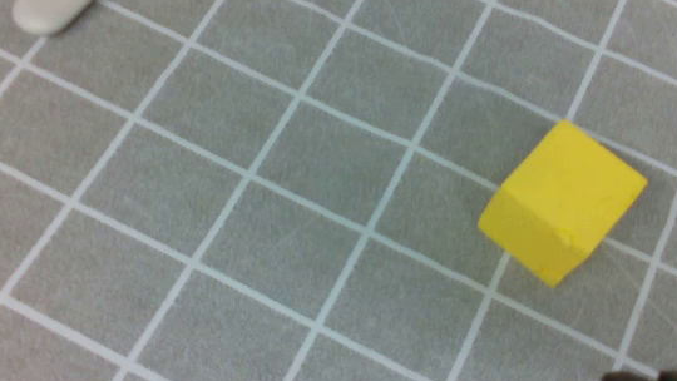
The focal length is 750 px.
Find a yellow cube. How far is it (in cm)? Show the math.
Pixel: (561, 202)
Endpoints: (515, 257), (605, 148)
Size in pixels = sqrt((605 - 515)**2 + (257 - 148)**2) = 141 px
Actual size ~ 4.8 cm
Depth = focal length * actual size / size in pixels = 750 * 4.8 / 141 = 25.5 cm
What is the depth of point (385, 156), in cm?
28.4
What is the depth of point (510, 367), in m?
0.255
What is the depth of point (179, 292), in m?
0.256
